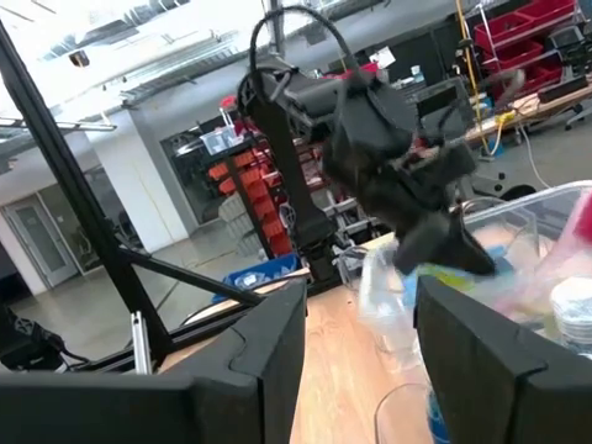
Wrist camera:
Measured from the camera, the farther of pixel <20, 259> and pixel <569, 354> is pixel <20, 259>.
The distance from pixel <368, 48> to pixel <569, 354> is 17ft.
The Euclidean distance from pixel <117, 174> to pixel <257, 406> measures 19ft.
